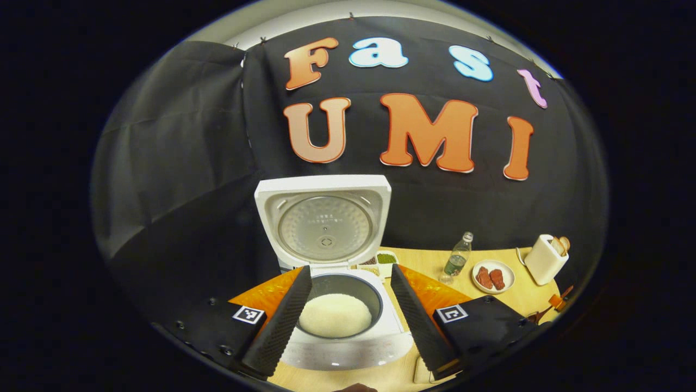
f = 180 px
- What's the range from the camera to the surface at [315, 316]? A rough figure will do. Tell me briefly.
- It's roughly 33 centimeters from the lens.
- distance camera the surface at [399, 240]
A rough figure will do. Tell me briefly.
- Looks like 72 centimeters.
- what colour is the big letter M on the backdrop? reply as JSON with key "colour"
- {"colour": "orange"}
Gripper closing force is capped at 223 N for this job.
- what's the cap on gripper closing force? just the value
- 223 N
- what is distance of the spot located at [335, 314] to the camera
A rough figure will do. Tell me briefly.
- Around 34 centimeters.
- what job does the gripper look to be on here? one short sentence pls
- It seems to be working at an open rice cooker, maybe to close the lid or get at the rice.
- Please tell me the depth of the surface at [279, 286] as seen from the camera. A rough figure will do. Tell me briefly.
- Depth: 10 centimeters.
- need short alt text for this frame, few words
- Fisheye view of gripper at tabletop appliance
